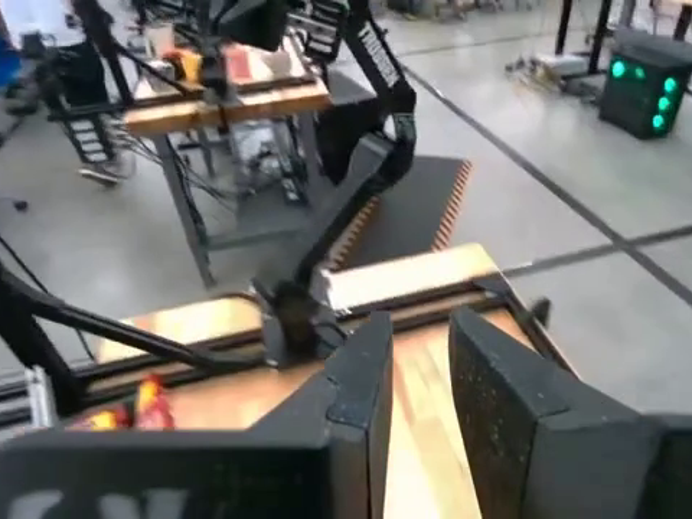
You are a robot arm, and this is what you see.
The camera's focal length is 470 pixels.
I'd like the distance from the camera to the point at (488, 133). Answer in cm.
Somewhere near 334 centimeters.
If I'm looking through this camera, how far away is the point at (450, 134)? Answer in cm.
Roughly 336 centimeters from the viewpoint.
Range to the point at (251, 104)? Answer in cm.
Depth: 145 centimeters.
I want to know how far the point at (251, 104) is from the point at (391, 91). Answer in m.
Around 0.95 meters.
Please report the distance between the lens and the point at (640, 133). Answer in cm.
Maybe 308 centimeters.
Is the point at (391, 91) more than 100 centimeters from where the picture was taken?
No
